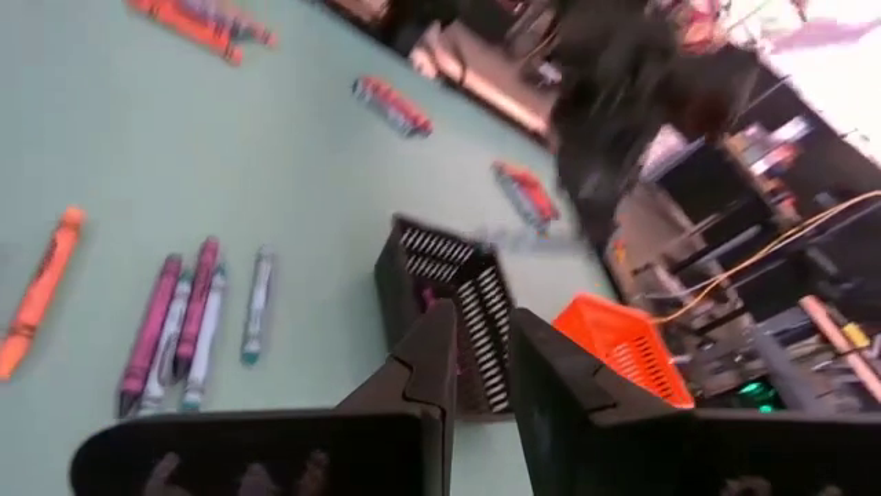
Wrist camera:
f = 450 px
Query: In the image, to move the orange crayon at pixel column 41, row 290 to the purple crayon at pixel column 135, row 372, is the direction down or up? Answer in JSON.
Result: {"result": "down"}
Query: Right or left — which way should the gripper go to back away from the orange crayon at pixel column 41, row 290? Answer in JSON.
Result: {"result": "right"}
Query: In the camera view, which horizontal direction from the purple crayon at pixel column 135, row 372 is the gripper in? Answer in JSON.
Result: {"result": "right"}
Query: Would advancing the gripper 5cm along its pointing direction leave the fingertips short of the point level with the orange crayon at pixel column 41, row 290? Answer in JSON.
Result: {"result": true}
